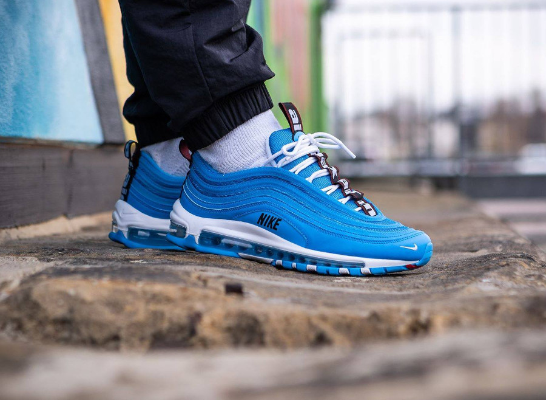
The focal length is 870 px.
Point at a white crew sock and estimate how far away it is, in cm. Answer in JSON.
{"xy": [242, 144], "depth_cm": 98.2}
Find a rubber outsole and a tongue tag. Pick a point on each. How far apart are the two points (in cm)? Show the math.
Rubber outsole: at (281, 256), depth ≈ 95.6 cm
Tongue tag: at (292, 118), depth ≈ 99.0 cm
Difference across the image ≈ 15.6 cm
Depth difference = 99.0 - 95.6 = 3.4 cm
Distance = √(difference across the image² + depth difference²) = √(15.6² + 3.4²) = 16.0 cm
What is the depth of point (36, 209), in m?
1.195
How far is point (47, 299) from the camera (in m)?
0.753
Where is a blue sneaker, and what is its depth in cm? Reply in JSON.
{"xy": [292, 213], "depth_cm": 94.8}
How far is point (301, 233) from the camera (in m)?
0.940
